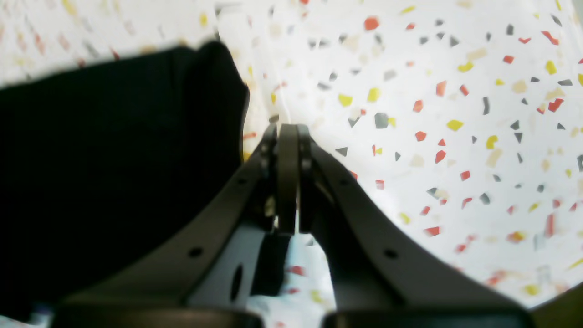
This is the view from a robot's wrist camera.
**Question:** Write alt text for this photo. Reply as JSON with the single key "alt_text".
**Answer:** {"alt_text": "Black fabric on a white surface with colourful speckles, with a dark gripper in the foreground."}

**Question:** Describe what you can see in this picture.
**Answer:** Your dark gripper reaches over a black piece of fabric lying on a white surface speckled with red, yellow and grey chips.

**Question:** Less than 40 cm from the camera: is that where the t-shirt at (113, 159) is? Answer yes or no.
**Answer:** Yes

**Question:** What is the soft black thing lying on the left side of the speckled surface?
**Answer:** A piece of black fabric

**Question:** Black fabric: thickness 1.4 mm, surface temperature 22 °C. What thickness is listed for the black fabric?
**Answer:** The black fabric is listed as 1.4 mm thick.

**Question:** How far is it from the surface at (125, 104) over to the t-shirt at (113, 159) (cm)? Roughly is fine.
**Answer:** 5 cm

